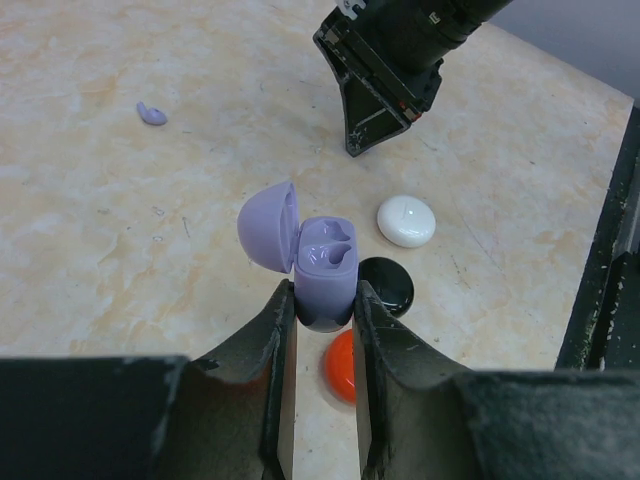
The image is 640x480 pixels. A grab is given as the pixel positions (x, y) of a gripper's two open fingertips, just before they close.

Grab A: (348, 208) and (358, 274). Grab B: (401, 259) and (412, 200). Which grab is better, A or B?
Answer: B

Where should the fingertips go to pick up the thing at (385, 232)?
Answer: [[367, 204], [438, 248]]

